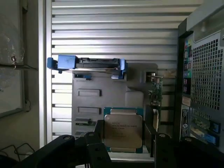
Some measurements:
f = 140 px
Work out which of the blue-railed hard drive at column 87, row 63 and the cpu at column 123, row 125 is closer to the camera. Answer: the cpu
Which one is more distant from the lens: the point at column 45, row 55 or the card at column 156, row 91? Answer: the point at column 45, row 55
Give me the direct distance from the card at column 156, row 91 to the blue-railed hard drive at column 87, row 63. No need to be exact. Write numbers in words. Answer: six inches
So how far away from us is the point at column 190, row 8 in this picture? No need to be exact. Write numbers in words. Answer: thirteen inches
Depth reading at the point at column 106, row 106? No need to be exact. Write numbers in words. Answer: fourteen inches
